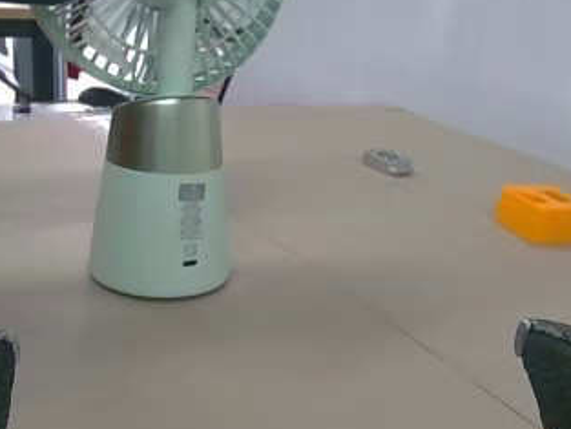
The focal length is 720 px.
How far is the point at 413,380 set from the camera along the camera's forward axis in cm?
33.1

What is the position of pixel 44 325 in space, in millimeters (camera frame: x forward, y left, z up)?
(332, 117, -54)

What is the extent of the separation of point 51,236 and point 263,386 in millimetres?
190

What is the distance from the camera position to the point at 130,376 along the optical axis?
11.89 inches

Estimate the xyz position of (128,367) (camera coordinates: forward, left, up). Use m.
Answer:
(0.310, 0.071, -0.068)

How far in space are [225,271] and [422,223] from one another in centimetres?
18.8

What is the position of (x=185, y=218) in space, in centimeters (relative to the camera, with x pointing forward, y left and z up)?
(37.9, 5.4, -0.2)

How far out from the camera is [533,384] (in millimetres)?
101

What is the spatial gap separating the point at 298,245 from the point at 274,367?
149 mm

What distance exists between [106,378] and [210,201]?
0.124 m

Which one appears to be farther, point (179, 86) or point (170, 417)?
point (179, 86)

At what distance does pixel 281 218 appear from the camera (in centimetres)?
51.1

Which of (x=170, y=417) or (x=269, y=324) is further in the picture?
(x=269, y=324)

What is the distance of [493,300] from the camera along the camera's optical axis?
16.79 inches

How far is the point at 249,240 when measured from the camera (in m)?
0.462

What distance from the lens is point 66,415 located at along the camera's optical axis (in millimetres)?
270

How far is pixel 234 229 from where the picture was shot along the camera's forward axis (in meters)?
0.480

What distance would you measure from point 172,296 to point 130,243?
36 millimetres

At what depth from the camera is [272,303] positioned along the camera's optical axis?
15.19 inches

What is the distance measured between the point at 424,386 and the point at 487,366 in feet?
0.141
